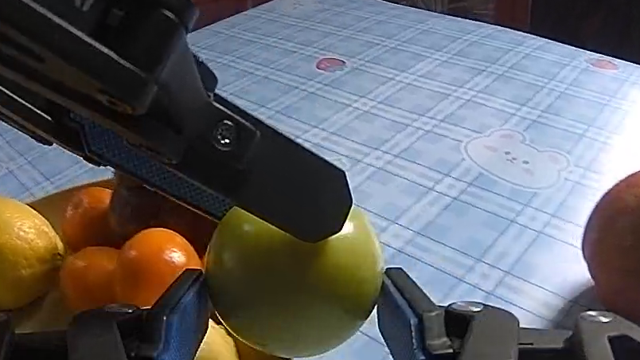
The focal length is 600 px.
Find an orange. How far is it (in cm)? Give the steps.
Location: (154, 256)
Edge pixels: (115, 291), (184, 238)
Size in pixels = sqrt((184 - 115)^2 + (291 - 238)^2) = 87 px
Physical size: about 3.3 cm
Depth = focal length * physical size / size in pixels = 600 * 3.3 / 87 = 22.8 cm
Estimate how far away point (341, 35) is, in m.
0.528
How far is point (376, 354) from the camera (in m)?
0.222
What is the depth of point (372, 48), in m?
0.489
